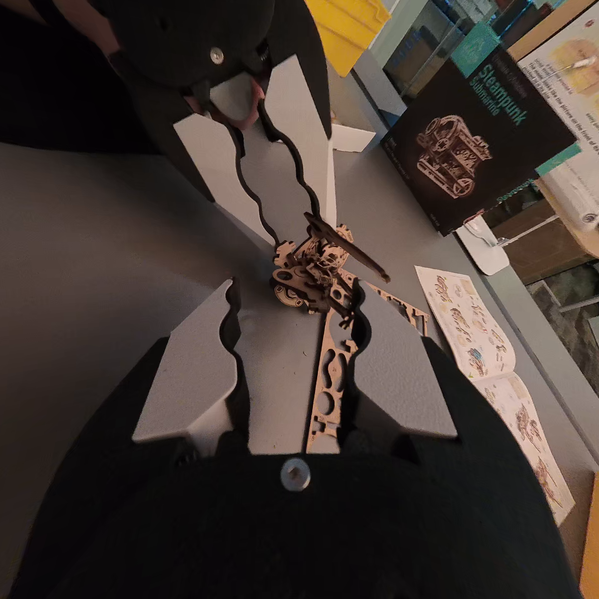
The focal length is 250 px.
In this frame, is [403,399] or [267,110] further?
[267,110]

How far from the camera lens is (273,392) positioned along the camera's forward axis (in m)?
0.173

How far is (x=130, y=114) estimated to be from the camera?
18.7 cm

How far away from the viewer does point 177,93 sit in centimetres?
12.2

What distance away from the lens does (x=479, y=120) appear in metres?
0.329

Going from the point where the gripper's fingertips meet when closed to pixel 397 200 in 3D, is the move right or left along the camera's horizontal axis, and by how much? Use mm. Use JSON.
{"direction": "right", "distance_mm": 152}

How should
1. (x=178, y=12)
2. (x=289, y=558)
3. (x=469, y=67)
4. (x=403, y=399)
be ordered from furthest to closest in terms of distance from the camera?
(x=469, y=67)
(x=178, y=12)
(x=403, y=399)
(x=289, y=558)

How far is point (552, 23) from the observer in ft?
1.093

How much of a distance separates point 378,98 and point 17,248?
2.101ft

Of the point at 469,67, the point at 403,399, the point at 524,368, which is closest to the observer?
the point at 403,399

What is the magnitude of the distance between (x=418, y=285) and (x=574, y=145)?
220 mm

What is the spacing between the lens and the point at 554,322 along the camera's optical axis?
2.692 m

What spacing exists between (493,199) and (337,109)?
0.867ft

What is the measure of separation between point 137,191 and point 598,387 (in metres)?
4.074

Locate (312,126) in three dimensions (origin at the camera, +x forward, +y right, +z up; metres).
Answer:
(0.137, 0.007, 0.094)

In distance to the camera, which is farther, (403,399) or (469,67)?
(469,67)

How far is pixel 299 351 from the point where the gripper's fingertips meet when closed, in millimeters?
69

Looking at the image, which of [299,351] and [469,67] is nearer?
[299,351]

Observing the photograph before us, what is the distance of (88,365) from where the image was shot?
13.1 cm

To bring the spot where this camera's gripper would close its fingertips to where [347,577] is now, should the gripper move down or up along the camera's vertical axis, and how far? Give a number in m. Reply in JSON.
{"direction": "down", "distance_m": 0.056}

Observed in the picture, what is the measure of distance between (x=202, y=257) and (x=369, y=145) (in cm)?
36.8

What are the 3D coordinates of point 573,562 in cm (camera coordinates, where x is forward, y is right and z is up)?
(25.4, 27.7, -26.6)

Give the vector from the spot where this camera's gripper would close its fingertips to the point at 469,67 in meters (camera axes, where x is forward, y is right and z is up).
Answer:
(0.168, 0.219, 0.284)

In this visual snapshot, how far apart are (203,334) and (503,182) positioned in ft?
1.383

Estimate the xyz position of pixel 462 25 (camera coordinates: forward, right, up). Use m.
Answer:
(2.559, 1.660, 2.790)

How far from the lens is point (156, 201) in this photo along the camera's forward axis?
18.7 cm

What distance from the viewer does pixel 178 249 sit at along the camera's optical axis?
18.1 centimetres
